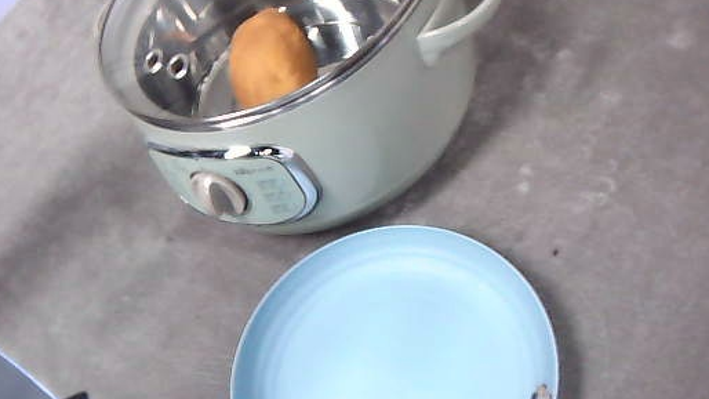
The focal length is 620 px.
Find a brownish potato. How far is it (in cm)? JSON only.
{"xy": [272, 62], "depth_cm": 42.3}
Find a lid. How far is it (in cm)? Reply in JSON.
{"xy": [171, 22], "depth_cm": 48.0}
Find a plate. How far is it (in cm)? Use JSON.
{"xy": [392, 361], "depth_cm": 39.7}
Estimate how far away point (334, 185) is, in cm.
40.1
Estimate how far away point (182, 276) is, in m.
0.498
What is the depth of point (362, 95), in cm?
35.8
